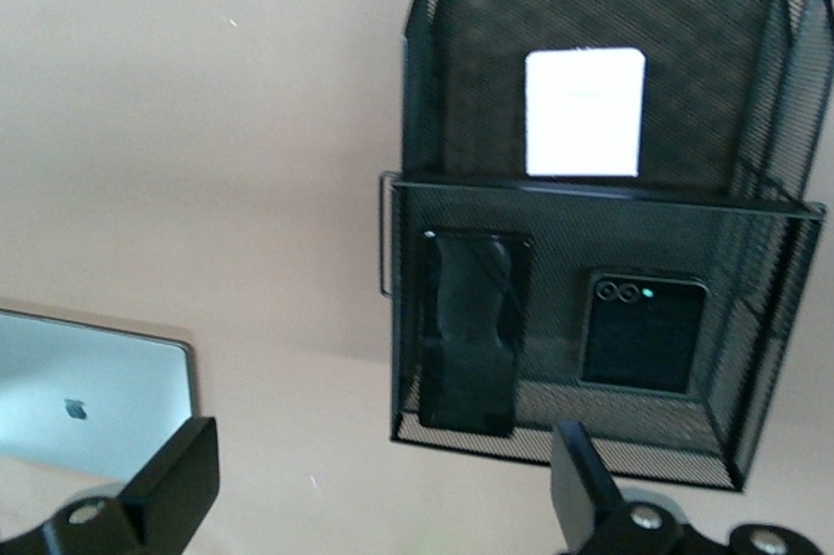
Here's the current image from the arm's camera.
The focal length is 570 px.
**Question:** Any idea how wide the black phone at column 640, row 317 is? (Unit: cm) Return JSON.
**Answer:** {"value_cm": 7.1}

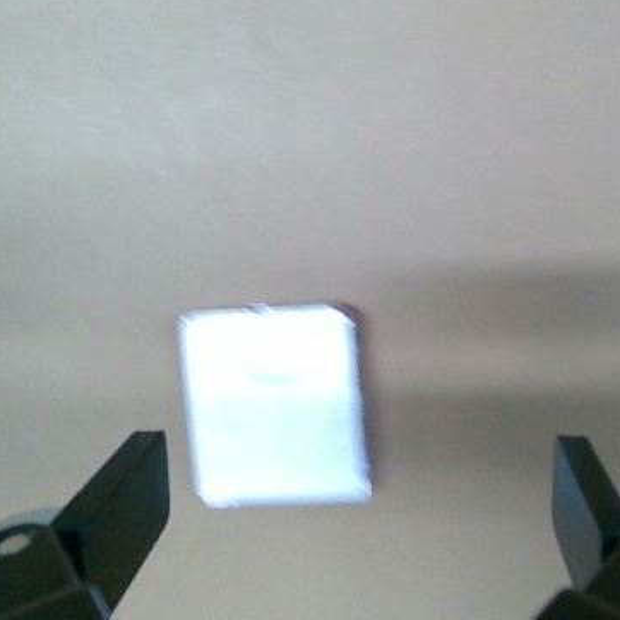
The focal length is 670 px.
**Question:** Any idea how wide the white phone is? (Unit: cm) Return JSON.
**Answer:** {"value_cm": 8.0}

